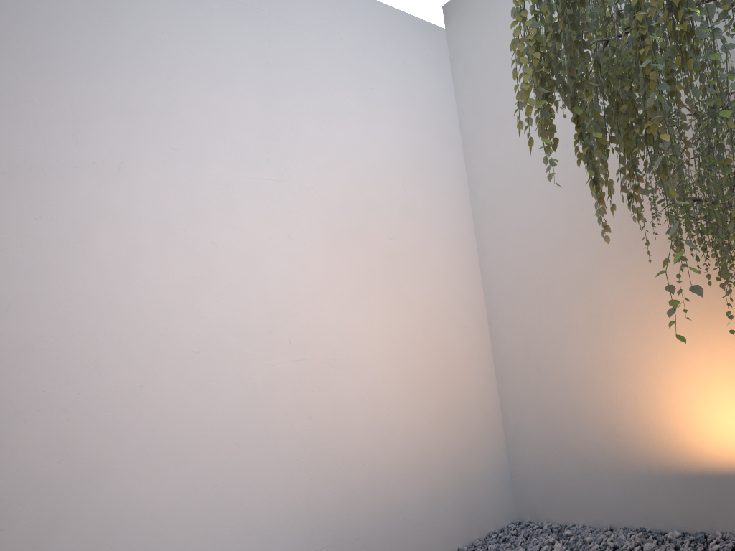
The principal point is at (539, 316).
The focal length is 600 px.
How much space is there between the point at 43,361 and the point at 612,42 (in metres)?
2.18

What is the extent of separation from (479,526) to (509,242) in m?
1.69

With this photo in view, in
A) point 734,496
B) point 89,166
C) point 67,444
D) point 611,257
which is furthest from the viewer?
point 611,257

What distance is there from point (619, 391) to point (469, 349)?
991mm

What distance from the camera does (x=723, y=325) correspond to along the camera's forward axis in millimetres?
2852

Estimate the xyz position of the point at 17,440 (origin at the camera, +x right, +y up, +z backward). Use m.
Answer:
(-1.75, -0.42, -2.04)

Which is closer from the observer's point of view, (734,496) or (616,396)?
(734,496)

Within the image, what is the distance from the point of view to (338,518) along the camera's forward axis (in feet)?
9.40

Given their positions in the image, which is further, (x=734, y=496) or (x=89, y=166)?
(x=734, y=496)

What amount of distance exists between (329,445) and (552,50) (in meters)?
2.16

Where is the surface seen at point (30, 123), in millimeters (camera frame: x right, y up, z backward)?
(-1868, 705, -2208)

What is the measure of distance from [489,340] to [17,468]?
233 cm

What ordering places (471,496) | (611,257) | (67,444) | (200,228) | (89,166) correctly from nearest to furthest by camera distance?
(67,444) < (89,166) < (200,228) < (611,257) < (471,496)

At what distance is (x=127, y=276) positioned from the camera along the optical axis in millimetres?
2363

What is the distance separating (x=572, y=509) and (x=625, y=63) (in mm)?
2632

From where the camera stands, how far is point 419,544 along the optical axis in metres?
3.19

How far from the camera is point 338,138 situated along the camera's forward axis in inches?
126

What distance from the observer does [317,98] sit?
10.4 feet

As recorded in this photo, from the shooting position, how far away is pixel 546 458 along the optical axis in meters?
3.58

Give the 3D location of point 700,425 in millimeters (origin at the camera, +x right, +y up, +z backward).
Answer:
(806, -532, -2950)

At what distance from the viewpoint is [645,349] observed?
3.13m

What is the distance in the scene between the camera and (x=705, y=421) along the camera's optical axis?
293 centimetres
